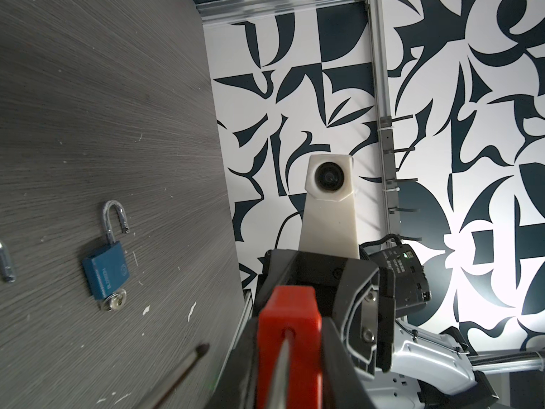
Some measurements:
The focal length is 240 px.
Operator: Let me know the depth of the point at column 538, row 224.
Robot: The range from the camera to the point at column 538, row 224 is 64.1 centimetres.
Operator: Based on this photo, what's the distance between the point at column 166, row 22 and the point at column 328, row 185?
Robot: The distance separating the point at column 166, row 22 and the point at column 328, row 185 is roughly 41.2 centimetres.
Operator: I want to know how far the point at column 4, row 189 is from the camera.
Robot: The point at column 4, row 189 has a depth from the camera of 16.3 centimetres.
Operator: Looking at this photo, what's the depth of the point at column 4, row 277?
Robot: From where the picture was taken, the point at column 4, row 277 is about 15.8 centimetres away.
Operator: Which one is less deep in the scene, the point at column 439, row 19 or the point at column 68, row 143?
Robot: Of the point at column 439, row 19 and the point at column 68, row 143, the one in front from the camera's view is the point at column 68, row 143.
